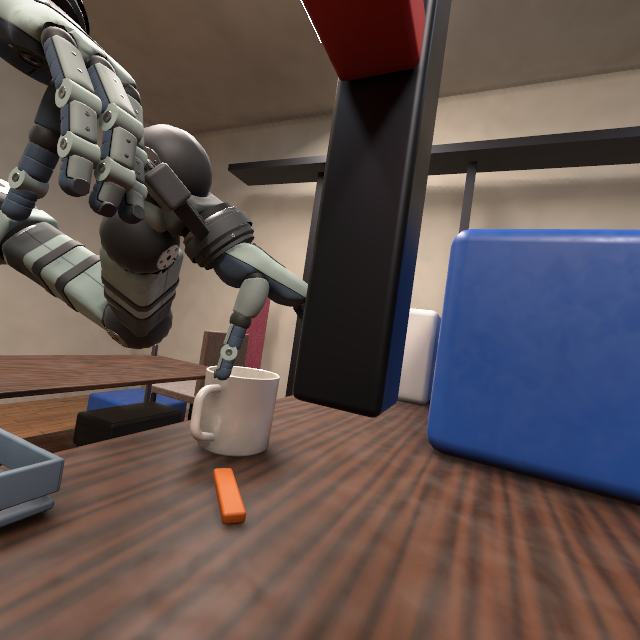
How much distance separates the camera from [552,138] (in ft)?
6.87

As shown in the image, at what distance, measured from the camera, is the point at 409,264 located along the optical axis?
0.488 feet

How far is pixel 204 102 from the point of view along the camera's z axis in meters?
3.43

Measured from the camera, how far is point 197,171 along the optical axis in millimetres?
283

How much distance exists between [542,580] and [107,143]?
415 millimetres

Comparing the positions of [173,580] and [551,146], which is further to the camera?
[551,146]

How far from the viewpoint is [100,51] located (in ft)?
0.56

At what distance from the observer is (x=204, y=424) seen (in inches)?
16.87

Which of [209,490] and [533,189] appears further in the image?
[533,189]

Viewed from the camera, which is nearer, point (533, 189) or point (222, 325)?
point (533, 189)

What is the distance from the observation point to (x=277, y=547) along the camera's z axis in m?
0.26

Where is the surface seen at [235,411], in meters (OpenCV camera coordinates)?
(-0.105, 0.113, 0.416)

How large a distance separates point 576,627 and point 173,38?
3722 millimetres

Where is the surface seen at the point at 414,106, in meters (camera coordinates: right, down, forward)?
(0.038, -0.085, 0.134)

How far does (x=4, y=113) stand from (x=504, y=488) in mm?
4196

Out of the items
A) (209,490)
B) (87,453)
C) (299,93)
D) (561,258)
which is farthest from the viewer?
(299,93)

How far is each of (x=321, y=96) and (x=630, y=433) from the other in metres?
3.48

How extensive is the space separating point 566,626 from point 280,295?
31.1 centimetres

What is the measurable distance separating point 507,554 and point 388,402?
26.9 cm

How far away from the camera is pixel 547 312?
491mm

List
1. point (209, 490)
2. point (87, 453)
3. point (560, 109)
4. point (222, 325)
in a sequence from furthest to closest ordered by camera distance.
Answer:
point (222, 325), point (560, 109), point (87, 453), point (209, 490)

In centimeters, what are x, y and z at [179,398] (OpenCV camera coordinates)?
(-95.7, 53.4, 228.7)

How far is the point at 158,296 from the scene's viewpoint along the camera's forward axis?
0.39 meters
